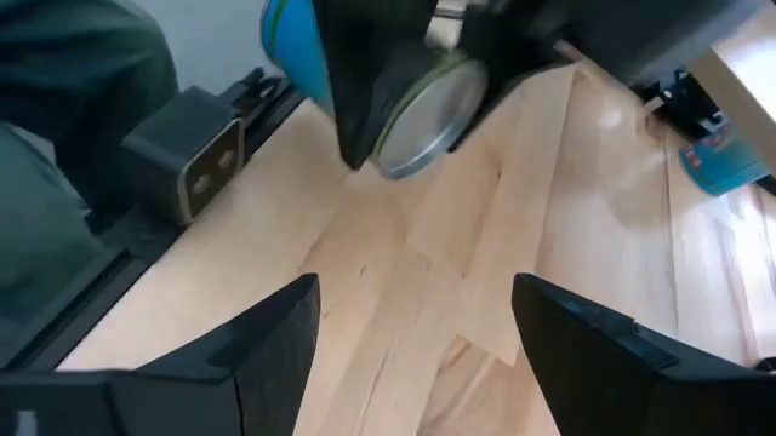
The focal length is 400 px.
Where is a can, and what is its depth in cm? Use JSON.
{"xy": [723, 164], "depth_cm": 41.3}
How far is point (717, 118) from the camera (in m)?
0.47
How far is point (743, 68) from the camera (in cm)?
18.5
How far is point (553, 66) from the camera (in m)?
0.18
